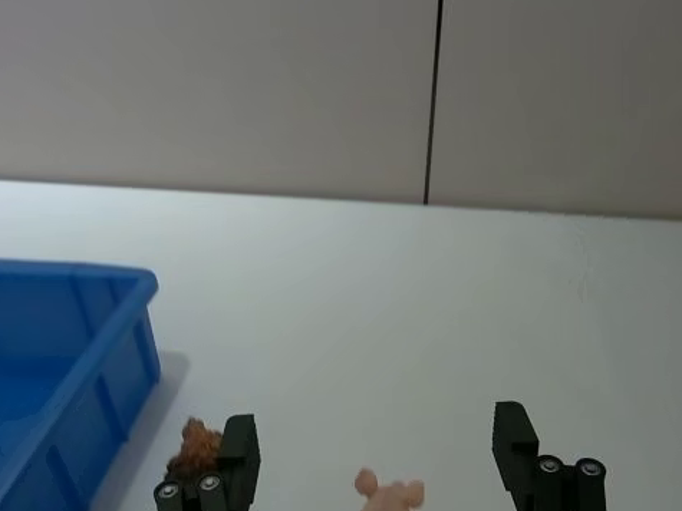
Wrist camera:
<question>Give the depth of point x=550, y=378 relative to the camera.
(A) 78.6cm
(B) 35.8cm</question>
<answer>(B)</answer>
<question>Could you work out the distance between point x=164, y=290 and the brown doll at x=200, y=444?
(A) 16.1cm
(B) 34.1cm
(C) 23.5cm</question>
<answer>(C)</answer>
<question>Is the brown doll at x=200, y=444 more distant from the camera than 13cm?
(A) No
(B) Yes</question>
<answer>(B)</answer>
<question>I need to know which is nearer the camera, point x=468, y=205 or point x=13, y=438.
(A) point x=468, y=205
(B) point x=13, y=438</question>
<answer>(B)</answer>
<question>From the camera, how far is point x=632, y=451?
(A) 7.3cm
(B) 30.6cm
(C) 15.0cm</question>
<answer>(B)</answer>
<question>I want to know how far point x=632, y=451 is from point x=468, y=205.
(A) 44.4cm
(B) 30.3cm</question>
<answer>(B)</answer>
